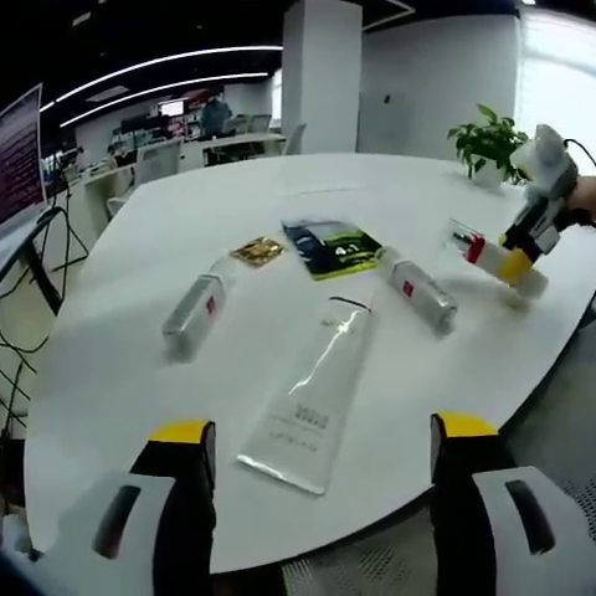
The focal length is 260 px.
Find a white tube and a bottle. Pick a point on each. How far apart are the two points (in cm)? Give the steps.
White tube: at (291, 446), depth ≈ 16.1 cm
Bottle: at (432, 303), depth ≈ 25.1 cm
Offset in the image plane ≈ 16.4 cm
Depth offset = 25.1 - 16.1 = 9.0 cm
Straight-line distance = √(offset in the image plane² + depth offset²) = √(16.4² + 9.0²) = 18.7 cm
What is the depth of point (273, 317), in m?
0.26
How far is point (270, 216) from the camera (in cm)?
46.6
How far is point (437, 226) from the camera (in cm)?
46.6
